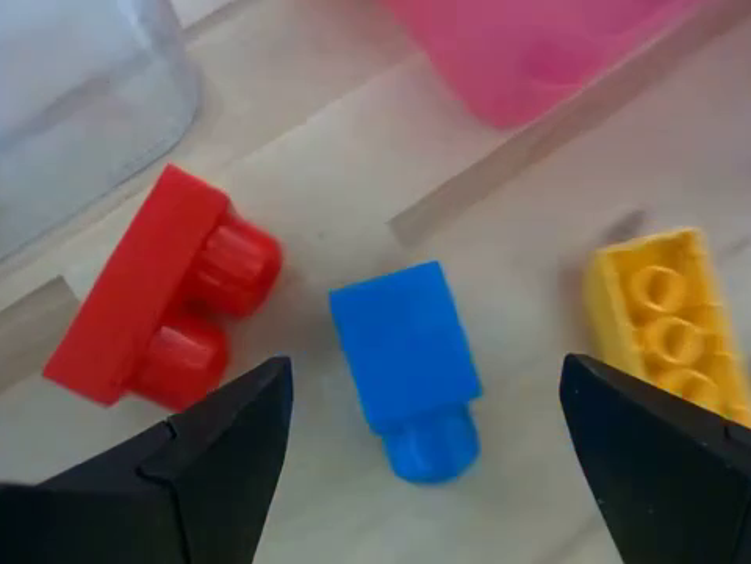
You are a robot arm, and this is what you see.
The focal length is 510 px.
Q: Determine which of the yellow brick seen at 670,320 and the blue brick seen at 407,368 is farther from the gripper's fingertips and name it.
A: the yellow brick
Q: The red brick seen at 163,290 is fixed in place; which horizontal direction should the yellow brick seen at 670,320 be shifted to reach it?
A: left
